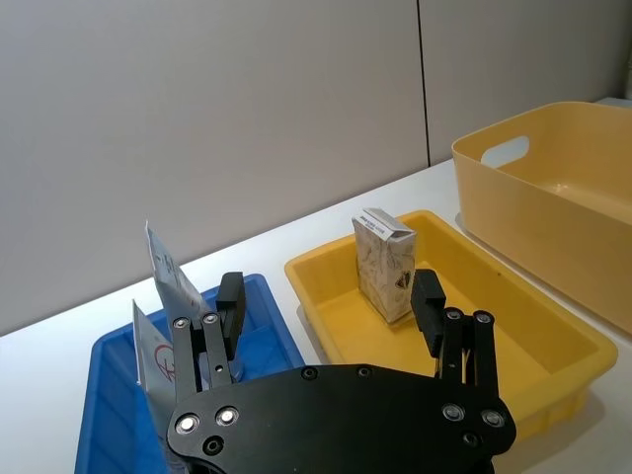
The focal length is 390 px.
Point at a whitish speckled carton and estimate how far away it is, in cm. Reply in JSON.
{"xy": [386, 262], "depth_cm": 38.3}
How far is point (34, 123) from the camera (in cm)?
43.0
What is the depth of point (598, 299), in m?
0.38
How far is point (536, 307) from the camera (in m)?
0.34
